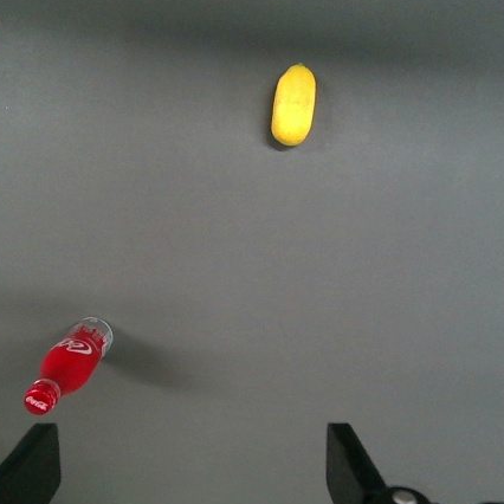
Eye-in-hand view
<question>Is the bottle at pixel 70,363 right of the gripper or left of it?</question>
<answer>Left.</answer>
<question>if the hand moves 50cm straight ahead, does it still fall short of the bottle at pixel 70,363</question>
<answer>No.</answer>
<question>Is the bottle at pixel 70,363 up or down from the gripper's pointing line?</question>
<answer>Down.</answer>
